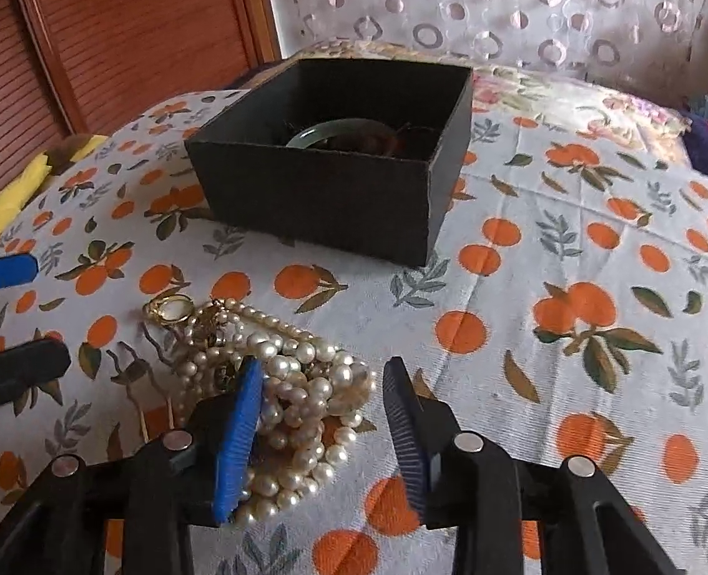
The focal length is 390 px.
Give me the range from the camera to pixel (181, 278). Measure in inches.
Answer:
7.5 inches
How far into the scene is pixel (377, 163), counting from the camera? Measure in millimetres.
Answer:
141 millimetres
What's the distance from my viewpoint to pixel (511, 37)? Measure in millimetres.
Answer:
1503 millimetres
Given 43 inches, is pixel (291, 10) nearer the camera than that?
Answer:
No
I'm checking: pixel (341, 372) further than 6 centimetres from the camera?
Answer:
Yes
